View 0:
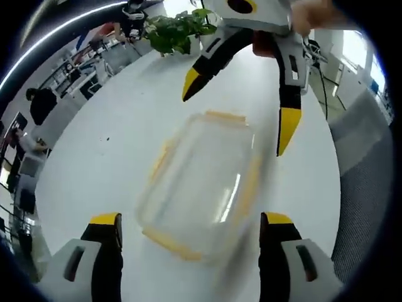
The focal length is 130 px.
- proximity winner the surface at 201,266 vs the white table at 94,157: The surface at 201,266.
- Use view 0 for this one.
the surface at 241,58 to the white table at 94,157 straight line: 68.4 cm.
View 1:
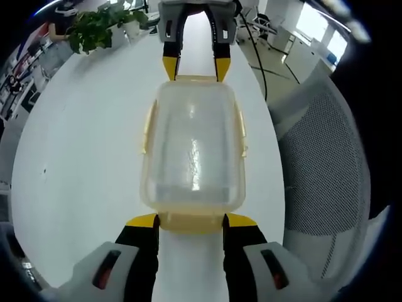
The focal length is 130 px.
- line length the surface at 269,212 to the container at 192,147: 17.4 cm.
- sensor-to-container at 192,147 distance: 19.2 cm.
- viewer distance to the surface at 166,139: 19.0 cm.
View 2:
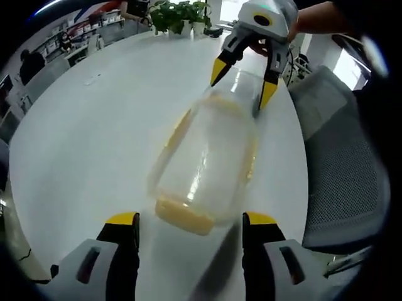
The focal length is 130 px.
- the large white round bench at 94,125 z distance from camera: 18.5 cm.
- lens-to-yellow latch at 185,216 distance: 12.9 cm.
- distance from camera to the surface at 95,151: 16.0 cm.
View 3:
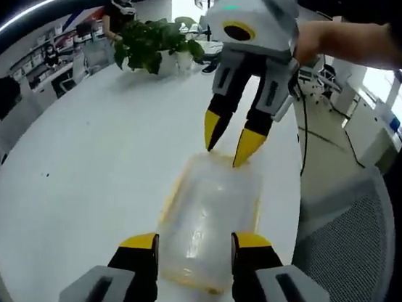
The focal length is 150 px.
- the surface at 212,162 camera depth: 30.9 cm.
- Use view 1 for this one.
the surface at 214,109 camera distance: 21.2 cm.
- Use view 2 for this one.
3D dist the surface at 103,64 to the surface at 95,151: 47.1 cm.
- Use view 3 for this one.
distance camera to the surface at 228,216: 23.6 cm.
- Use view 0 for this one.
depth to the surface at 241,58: 47.3 cm.
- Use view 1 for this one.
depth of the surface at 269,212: 19.2 cm.
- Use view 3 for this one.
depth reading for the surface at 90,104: 48.6 cm.
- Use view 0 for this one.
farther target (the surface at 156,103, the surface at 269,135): The surface at 156,103.
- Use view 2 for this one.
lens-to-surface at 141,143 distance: 17.3 cm.
